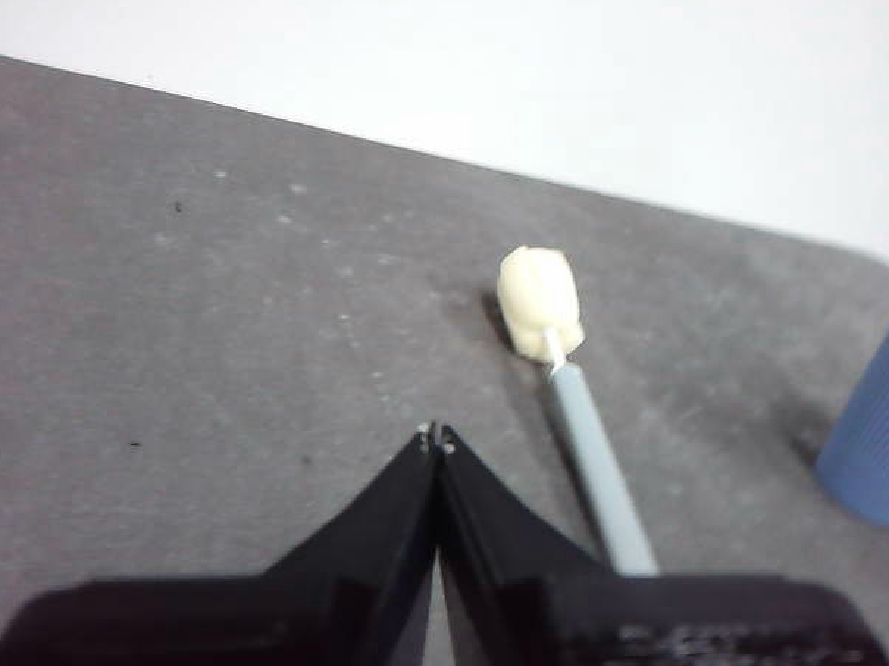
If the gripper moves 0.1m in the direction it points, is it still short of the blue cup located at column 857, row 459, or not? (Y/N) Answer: Y.
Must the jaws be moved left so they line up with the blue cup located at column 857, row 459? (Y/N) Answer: N.
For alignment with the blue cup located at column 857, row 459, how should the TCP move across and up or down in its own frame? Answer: 0.255m to the right, 0.153m down.
